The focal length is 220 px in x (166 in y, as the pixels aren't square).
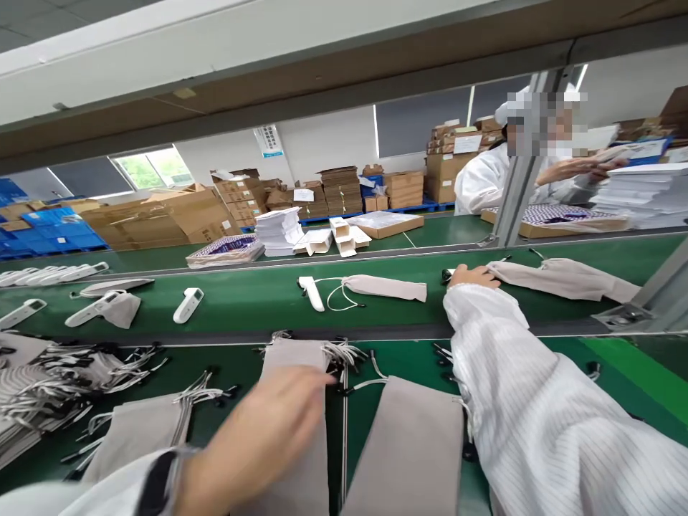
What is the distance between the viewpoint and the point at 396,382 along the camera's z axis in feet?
0.933

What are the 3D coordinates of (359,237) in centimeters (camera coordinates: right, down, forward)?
(4.8, -8.5, 71.2)

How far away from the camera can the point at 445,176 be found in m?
3.024

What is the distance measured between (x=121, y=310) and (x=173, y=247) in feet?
2.576

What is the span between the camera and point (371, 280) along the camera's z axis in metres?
0.507

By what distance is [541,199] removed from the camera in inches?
38.00

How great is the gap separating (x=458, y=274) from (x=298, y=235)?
540 mm

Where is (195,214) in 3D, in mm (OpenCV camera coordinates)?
(-809, -315, 1162)

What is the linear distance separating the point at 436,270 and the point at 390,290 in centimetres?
18.7

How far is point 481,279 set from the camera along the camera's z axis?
41.7cm

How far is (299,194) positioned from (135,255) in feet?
7.617

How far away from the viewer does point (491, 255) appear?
2.215 ft

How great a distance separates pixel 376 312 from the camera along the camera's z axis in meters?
0.450

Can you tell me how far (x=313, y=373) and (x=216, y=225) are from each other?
143.1 centimetres

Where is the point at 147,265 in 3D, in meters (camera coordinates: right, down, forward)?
(-1.071, 0.057, 1.141)

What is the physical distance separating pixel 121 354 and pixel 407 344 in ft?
1.757

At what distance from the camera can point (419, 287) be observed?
1.592 ft

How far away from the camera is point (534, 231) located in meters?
0.662
